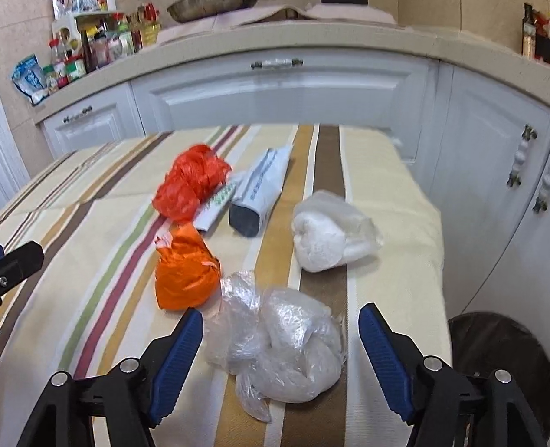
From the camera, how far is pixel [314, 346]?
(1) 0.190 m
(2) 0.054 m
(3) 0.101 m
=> (3)
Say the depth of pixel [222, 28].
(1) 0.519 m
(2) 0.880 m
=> (1)
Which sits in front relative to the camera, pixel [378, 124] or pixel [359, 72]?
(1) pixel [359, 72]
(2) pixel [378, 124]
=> (1)
